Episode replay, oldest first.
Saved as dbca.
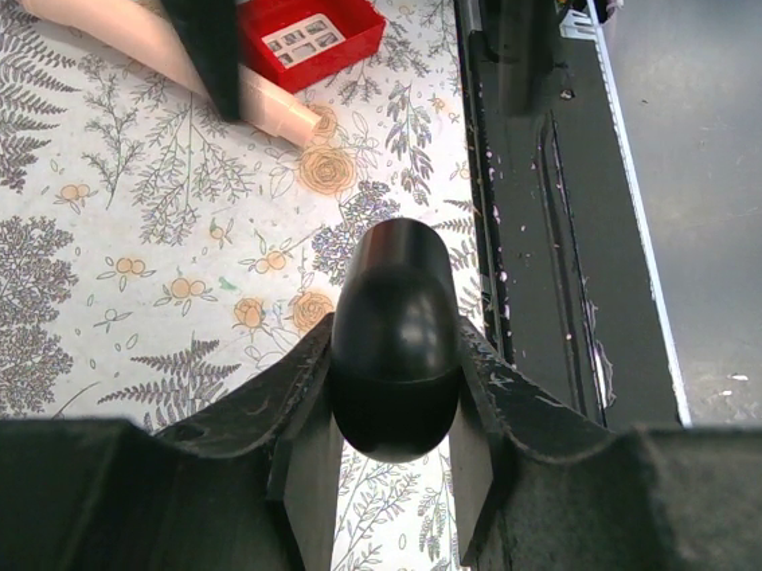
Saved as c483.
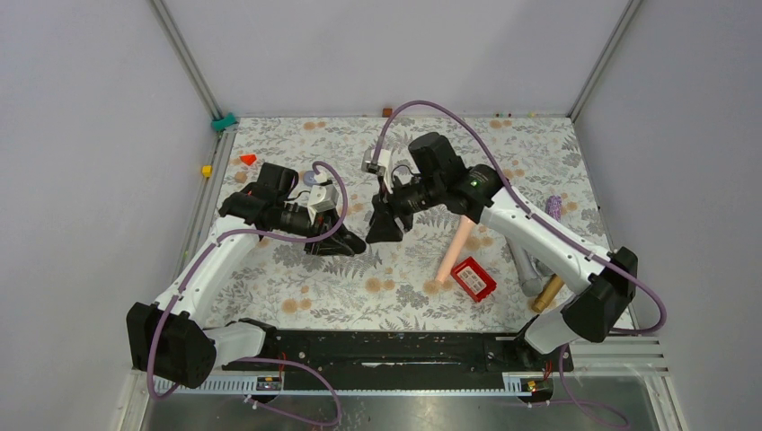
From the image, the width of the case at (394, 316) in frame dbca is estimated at 2.3 centimeters.
